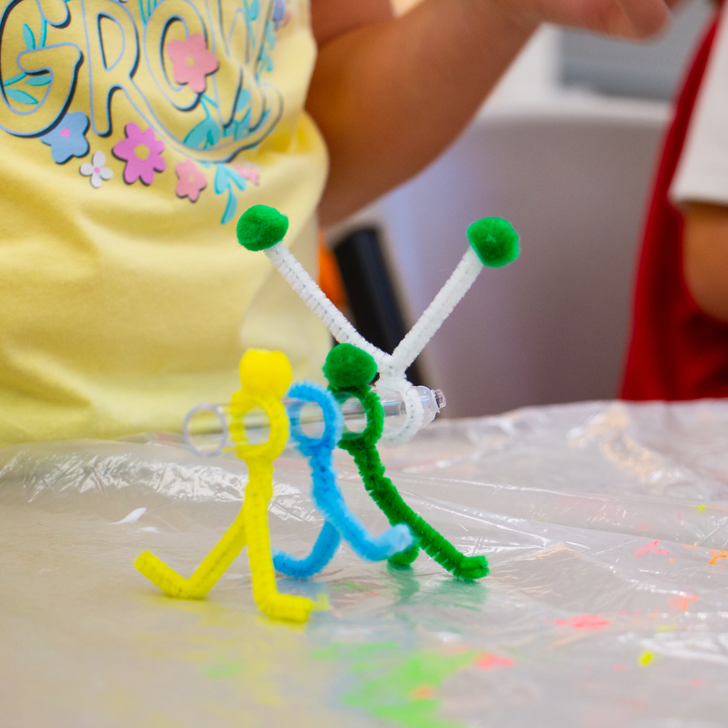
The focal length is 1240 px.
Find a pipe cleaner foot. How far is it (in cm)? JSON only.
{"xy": [166, 577], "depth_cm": 35.9}
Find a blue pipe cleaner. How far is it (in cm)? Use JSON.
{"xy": [332, 493], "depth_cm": 36.3}
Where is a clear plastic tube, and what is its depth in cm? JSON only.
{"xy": [311, 420], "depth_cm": 35.6}
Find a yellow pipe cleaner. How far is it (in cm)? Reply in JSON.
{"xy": [257, 493], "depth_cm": 35.3}
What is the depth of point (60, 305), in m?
0.515
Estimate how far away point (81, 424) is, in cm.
51.7
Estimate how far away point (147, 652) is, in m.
0.319
